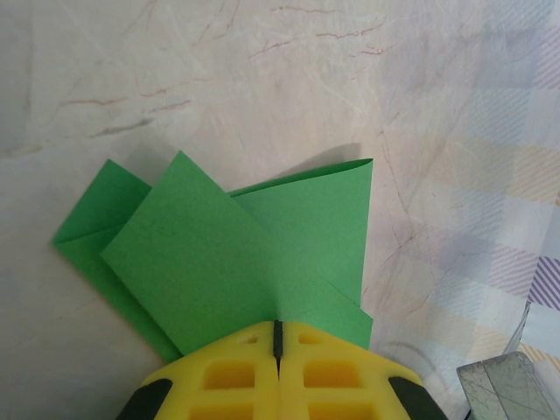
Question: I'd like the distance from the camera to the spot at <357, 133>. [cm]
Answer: around 10 centimetres

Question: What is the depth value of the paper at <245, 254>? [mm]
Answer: around 76 millimetres

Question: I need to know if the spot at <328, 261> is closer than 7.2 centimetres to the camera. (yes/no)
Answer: no

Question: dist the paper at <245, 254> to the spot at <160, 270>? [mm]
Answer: around 20 millimetres

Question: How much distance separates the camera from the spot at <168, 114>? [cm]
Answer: around 6 centimetres

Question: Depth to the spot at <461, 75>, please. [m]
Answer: around 0.14 metres

